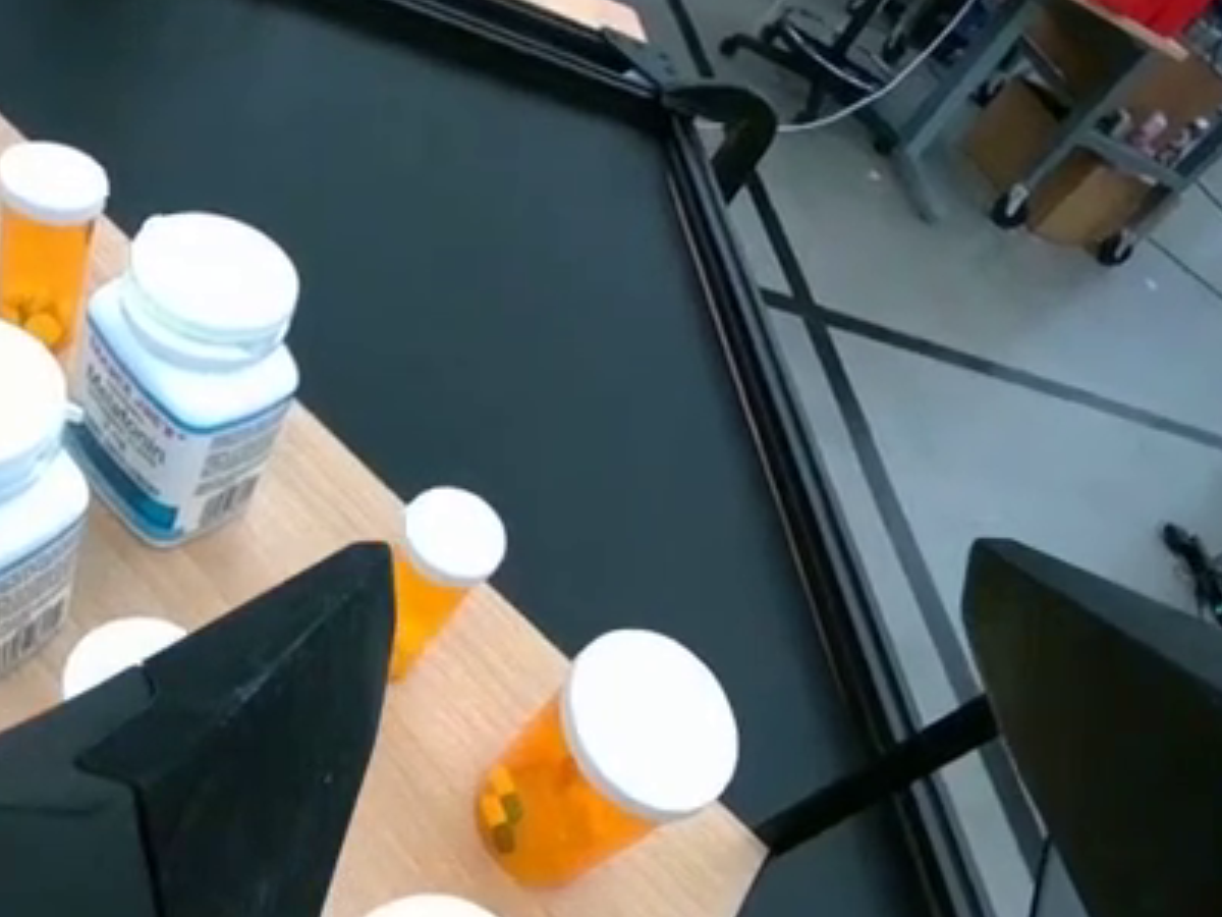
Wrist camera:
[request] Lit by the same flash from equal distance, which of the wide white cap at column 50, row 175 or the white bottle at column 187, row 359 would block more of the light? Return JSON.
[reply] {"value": "the white bottle"}
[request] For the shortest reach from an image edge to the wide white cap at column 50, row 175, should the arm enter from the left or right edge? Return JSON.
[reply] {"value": "left"}
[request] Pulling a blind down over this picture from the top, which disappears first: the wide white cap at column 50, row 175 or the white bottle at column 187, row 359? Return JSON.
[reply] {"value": "the wide white cap"}
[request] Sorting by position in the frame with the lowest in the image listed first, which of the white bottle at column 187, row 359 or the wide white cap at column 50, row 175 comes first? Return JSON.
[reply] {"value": "the white bottle"}
